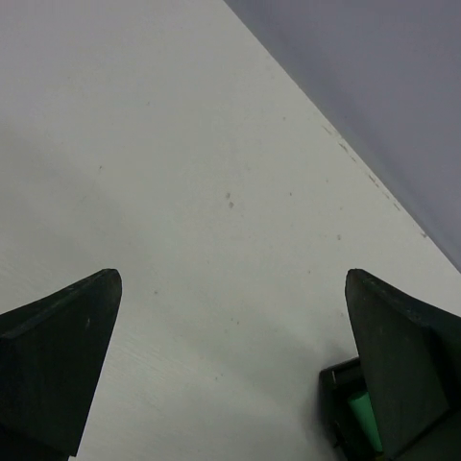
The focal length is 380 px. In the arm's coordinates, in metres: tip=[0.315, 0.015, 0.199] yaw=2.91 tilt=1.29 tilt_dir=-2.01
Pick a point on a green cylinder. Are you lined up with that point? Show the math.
Green cylinder: at (359, 418)
Going straight down, the gripper lands at: (91, 338)
Gap right in the picture ≈ 0.276 m
Gap up in the picture ≈ -0.069 m
Picture right, in the arm's axes = (cos(yaw), sin(yaw)) = (cos(2.91), sin(2.91)) = (-0.973, 0.230)
Picture up, in the arm's axes = (-sin(yaw), cos(yaw)) = (-0.230, -0.973)
Move = gap right × picture right + gap up × picture up = 0.276 × (-0.973, 0.230) + (-0.069) × (-0.230, -0.973) = (-0.253, 0.131) m
New position = tip + move = (0.315, 0.015) + (-0.253, 0.131) = (0.062, 0.146) m
Distance to move = √((-0.253)² + 0.131²) = 0.285 m
Lined up (within 0.02 m)? 0.285 ≥ 0.02, so no
